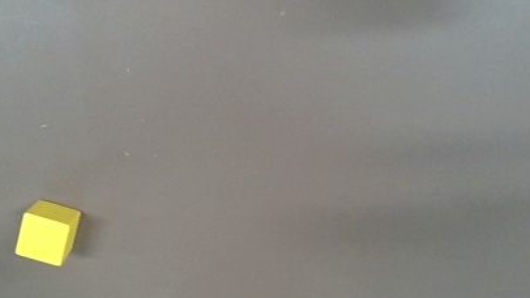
1. Not the length, the width: how wide is the yellow block seen at (50,224)? (Unit: centimeters) Number only.
5.5
2. Please tell me the depth of the yellow block seen at (50,224) as seen from the camera. (Unit: centimeters) Number only.
52.6
